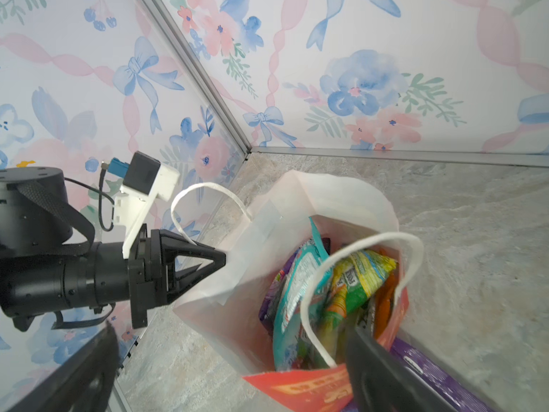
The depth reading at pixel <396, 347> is 0.380m.
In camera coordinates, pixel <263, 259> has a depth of 0.324m.
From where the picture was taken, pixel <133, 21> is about 0.510m away.
